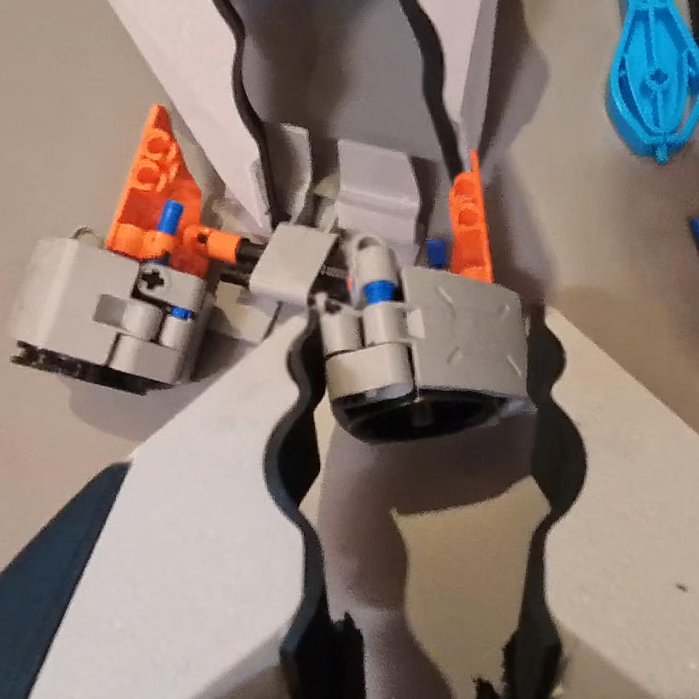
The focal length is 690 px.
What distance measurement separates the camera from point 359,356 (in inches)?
4.92

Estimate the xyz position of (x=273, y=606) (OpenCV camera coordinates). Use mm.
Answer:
(-8, 27, 73)

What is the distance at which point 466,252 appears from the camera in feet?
0.52

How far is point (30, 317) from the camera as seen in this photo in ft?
0.52

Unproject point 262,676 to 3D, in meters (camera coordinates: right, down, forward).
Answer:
(-0.008, 0.032, 0.067)

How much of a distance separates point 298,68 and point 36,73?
0.08 meters

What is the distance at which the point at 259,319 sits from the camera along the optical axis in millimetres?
187

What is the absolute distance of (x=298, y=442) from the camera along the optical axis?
10.4cm

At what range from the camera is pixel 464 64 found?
0.16 metres

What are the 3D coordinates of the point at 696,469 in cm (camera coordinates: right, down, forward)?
(4.6, 1.6, 8.5)

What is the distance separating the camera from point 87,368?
172 millimetres

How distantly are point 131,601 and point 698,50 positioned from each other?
0.19 metres

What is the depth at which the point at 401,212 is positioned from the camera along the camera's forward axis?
181mm

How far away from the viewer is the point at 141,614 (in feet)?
0.24
